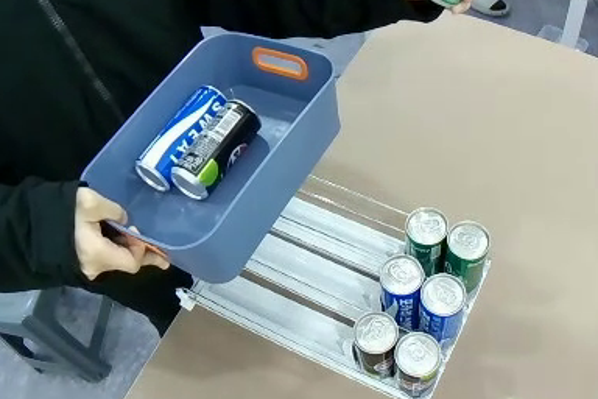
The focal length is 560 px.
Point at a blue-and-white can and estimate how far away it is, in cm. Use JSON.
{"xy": [156, 164], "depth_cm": 59.1}
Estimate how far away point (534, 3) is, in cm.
239.3
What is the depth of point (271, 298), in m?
0.787
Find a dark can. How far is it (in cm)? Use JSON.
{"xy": [226, 137], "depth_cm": 60.4}
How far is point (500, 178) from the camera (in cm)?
86.0
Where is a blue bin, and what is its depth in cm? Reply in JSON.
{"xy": [209, 237], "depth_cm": 52.3}
